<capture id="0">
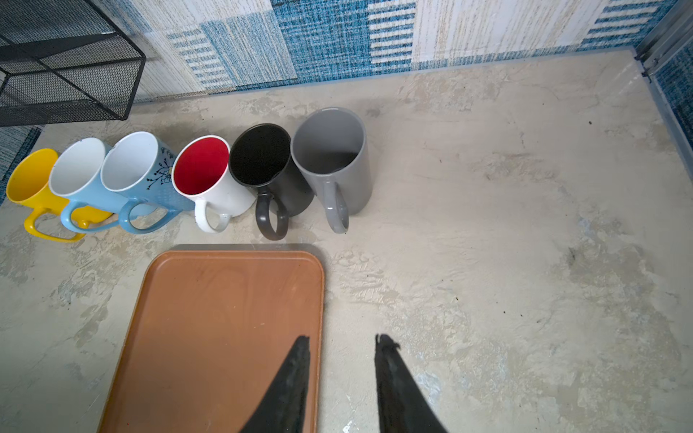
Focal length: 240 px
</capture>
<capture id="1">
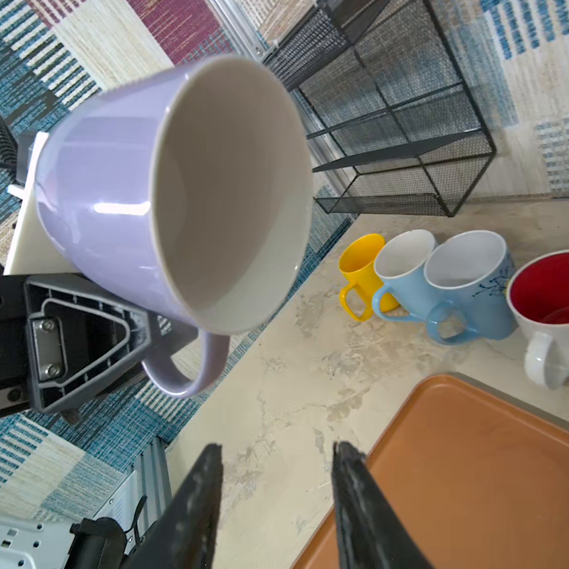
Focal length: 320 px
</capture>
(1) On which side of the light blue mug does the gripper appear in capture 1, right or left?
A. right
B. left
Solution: B. left
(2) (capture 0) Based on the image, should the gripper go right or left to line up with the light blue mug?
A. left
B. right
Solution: A. left
